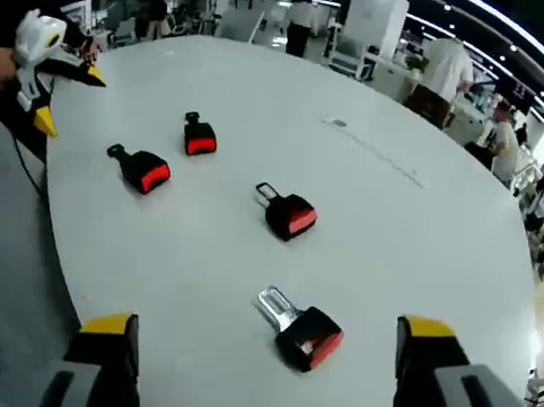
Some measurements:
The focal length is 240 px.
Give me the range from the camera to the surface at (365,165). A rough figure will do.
That's 44 centimeters.

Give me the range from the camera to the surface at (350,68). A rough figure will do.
That's 258 centimeters.

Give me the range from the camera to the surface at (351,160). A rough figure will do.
That's 44 centimeters.

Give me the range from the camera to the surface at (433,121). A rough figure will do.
That's 202 centimeters.

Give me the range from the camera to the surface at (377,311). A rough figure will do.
That's 23 centimeters.

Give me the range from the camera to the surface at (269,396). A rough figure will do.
That's 16 centimeters.

